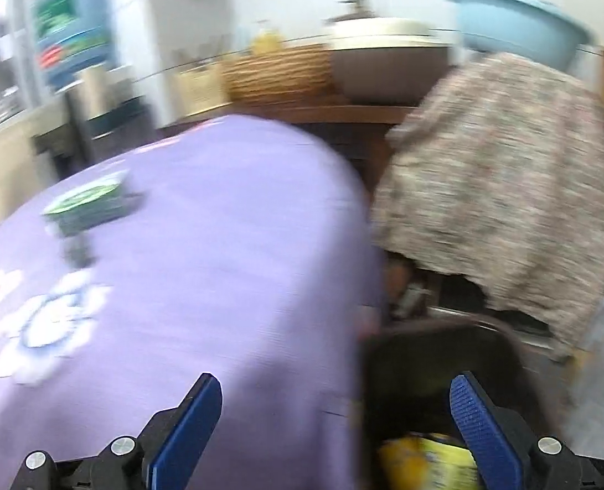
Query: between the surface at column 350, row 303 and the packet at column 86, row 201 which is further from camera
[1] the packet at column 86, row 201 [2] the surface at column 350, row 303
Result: 1
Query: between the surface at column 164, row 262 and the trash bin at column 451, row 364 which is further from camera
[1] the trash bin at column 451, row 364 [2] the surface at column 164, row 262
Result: 1
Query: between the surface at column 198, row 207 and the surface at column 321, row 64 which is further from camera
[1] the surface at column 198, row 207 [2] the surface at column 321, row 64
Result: 2
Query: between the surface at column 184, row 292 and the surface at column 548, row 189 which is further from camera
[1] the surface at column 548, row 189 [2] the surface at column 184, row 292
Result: 1
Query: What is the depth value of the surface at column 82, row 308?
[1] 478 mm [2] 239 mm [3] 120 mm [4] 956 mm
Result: 2
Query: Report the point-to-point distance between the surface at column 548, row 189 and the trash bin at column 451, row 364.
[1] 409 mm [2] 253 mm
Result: 1
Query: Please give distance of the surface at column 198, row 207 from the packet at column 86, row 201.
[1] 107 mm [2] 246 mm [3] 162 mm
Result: 3
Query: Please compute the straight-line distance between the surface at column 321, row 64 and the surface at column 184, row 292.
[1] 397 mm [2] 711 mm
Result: 2
